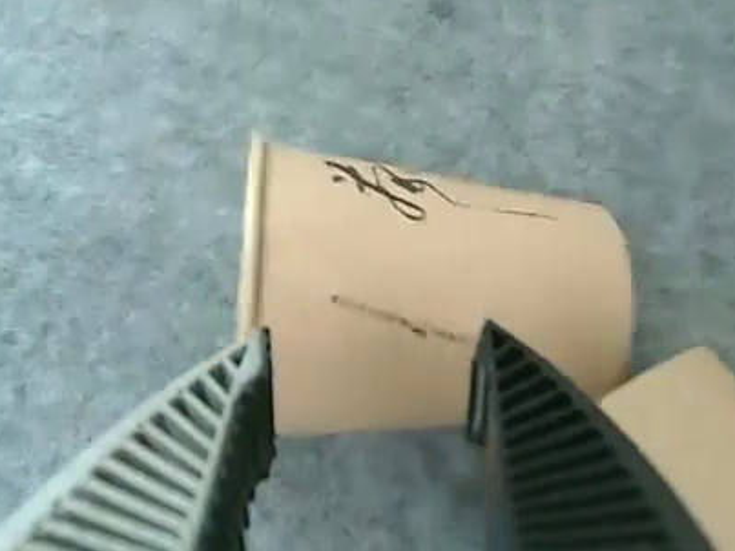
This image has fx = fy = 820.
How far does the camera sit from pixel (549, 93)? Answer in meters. About 0.251 m.
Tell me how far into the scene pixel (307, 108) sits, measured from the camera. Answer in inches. Maybe 9.9 in.
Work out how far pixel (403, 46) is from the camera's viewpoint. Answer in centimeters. Close to 25.6 cm.
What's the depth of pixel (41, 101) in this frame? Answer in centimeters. About 25.2 cm from the camera.
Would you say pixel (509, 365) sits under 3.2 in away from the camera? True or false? false
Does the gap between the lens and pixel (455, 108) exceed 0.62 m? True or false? false
